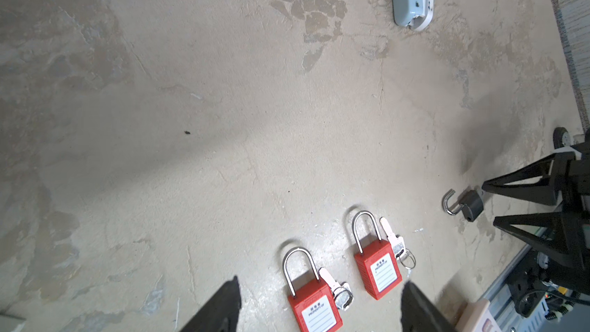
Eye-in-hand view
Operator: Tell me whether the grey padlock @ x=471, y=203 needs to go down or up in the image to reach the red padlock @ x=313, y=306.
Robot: down
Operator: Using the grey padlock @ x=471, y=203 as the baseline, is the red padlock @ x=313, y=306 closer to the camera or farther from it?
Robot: closer
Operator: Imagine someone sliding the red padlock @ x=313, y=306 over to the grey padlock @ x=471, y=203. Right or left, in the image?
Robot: right
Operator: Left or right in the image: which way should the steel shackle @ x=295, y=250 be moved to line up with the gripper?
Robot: right
